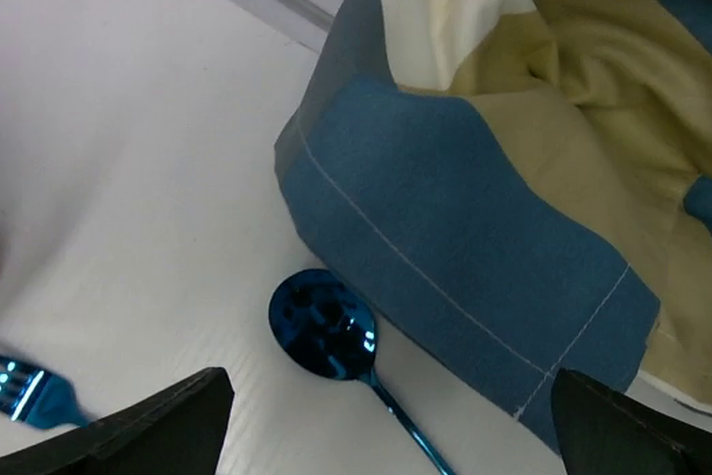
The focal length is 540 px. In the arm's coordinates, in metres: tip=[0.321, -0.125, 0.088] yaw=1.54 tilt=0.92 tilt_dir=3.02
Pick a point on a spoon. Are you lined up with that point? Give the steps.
Spoon: at (322, 326)
Where the gripper would land if it went straight down: (368, 365)
Error right in the picture ~ -0.020 m
Error up in the picture ~ 0.016 m
Picture right, in the arm's axes = (cos(yaw), sin(yaw)) = (cos(1.54), sin(1.54)) = (0.031, 1.000)
Picture up, in the arm's axes = (-sin(yaw), cos(yaw)) = (-1.000, 0.031)
Move = error right * picture right + error up * picture up = -0.020 * (0.031, 1.000) + 0.016 * (-1.000, 0.031) = (-0.017, -0.020) m
Target = tip + move = (0.321, -0.125) + (-0.017, -0.020) = (0.304, -0.145) m
Length of the move = sqrt((-0.017)**2 + (-0.020)**2) = 0.026 m
Lined up (within 0.02 m)? 0.026 >= 0.02, so no
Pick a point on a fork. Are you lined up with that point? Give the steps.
Fork: at (11, 392)
Where the gripper would land if it went straight down: (368, 365)
Error right in the picture ~ -0.149 m
Error up in the picture ~ -0.011 m
Picture right, in the arm's axes = (cos(yaw), sin(yaw)) = (cos(1.54), sin(1.54)) = (0.031, 1.000)
Picture up, in the arm's axes = (-sin(yaw), cos(yaw)) = (-1.000, 0.031)
Move = error right * picture right + error up * picture up = -0.149 * (0.031, 1.000) + (-0.011) * (-1.000, 0.031) = (0.006, -0.149) m
Target = tip + move = (0.321, -0.125) + (0.006, -0.149) = (0.327, -0.274) m
Length of the move = sqrt(0.006**2 + (-0.149)**2) = 0.149 m
Lined up (within 0.02 m)? 0.149 >= 0.02, so no
